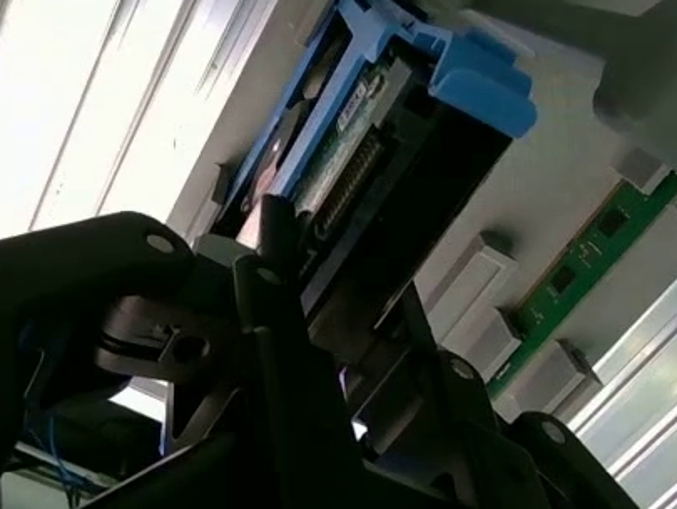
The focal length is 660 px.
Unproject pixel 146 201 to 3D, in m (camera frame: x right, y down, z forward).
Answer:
(-0.082, -0.023, 0.280)

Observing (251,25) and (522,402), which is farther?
(522,402)

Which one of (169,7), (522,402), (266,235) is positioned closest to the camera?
(266,235)

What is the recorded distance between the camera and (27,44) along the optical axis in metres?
0.250

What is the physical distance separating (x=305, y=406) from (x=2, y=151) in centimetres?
23.3

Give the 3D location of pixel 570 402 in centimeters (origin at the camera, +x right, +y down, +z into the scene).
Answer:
(10.4, 6.7, 30.2)

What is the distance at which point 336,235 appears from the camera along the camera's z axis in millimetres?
129

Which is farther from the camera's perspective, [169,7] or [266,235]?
[169,7]

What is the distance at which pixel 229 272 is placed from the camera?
0.120 metres

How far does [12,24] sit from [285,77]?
10.5 centimetres

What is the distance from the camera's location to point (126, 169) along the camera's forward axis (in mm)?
273

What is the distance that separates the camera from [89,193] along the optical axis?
0.277 metres

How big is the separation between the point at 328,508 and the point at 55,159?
23.9 centimetres

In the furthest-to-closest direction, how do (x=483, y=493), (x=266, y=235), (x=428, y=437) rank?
(x=266, y=235)
(x=428, y=437)
(x=483, y=493)

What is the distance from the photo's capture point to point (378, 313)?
0.441ft

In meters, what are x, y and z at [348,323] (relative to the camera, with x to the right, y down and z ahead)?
(0.002, 0.014, 0.134)

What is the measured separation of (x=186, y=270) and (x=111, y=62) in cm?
17.6

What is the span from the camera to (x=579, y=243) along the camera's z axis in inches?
11.41

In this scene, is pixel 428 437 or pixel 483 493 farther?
pixel 428 437

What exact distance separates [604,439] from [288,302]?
291 millimetres

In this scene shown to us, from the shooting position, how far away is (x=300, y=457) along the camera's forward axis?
7.7cm

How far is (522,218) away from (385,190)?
0.176m

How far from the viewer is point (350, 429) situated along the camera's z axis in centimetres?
8.8
